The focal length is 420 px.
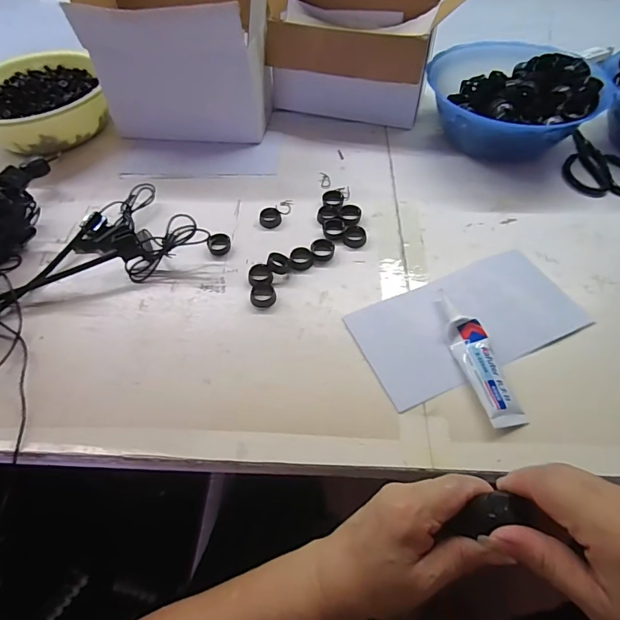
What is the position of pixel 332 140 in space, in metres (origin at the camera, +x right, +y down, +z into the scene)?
(0.036, -0.267, 0.651)

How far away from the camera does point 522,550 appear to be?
0.24m

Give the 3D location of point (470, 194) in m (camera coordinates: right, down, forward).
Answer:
(0.218, -0.158, 0.572)

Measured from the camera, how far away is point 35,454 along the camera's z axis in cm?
38.7

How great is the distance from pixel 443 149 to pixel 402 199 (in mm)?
134

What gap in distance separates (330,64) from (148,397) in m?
0.51

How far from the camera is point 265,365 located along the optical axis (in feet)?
1.41

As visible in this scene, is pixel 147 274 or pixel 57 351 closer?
pixel 57 351

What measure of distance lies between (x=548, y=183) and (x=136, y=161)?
602 millimetres

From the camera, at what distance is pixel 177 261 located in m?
0.52

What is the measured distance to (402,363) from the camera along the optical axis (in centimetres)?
42.8

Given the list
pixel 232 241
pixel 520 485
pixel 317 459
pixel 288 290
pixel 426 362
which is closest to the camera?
pixel 520 485

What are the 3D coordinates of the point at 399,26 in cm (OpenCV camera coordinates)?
(14.6, -46.2, 66.4)

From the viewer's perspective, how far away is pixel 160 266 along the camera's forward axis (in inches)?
20.13

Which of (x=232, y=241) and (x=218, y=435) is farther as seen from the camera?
(x=232, y=241)

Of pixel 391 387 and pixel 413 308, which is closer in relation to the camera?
pixel 391 387

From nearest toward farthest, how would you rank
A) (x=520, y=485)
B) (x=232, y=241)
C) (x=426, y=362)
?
(x=520, y=485) → (x=426, y=362) → (x=232, y=241)

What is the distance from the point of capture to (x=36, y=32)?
3.883 ft

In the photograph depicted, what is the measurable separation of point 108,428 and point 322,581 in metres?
0.23

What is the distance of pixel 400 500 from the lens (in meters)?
0.28

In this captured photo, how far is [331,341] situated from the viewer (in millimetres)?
441

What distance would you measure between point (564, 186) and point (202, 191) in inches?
19.65

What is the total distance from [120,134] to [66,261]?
270mm
